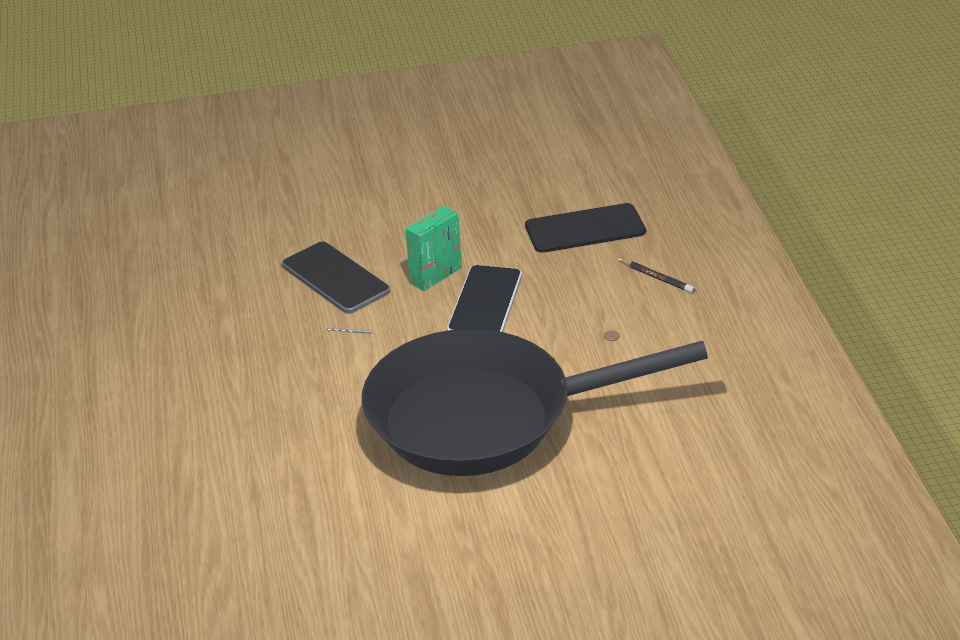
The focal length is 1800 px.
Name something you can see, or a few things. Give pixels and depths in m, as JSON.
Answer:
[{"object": "box", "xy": [433, 248], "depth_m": 2.301}, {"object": "phone", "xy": [485, 298], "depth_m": 2.292}]

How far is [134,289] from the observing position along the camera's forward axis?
2.357m

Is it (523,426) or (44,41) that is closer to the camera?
(523,426)

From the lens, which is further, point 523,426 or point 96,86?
point 96,86

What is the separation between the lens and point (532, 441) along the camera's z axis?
79.26 inches

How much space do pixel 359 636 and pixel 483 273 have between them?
0.634 m

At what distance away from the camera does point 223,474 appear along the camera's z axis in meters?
2.059

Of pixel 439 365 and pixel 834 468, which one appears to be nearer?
pixel 834 468

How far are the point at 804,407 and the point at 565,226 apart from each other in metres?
0.466

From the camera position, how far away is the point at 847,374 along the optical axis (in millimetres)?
2151

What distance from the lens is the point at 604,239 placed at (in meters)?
2.389

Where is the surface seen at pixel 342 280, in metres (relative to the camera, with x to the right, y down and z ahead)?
(-0.179, -0.051, 2.337)

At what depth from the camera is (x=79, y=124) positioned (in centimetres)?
270.2

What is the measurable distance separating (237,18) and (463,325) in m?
2.453

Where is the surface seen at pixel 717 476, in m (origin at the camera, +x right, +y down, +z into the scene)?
(0.267, 0.176, 2.018)

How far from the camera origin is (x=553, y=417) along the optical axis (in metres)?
2.067

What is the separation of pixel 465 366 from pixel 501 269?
20.3 centimetres

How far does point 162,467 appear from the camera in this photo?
2073 millimetres
